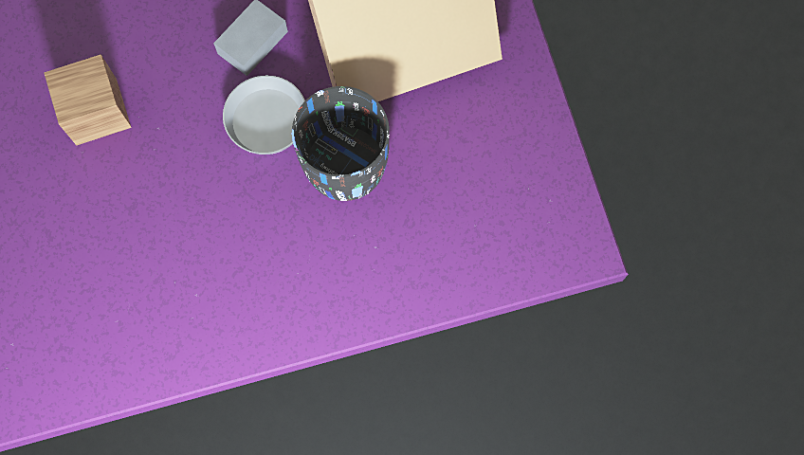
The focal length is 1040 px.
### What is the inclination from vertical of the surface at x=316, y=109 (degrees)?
1°

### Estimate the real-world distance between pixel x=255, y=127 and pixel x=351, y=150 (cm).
9.5 cm

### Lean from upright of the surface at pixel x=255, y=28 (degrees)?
90°

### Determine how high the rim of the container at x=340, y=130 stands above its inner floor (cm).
8.0 cm

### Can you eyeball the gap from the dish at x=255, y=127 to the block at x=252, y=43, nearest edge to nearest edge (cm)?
1.3 cm

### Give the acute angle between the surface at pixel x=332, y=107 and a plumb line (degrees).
3°

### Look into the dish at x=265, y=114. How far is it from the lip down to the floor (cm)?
1.6 cm

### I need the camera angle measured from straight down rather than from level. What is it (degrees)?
16°

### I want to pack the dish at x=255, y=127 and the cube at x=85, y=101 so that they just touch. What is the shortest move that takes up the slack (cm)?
9.1 cm

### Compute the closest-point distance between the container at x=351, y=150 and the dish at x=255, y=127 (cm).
0.7 cm

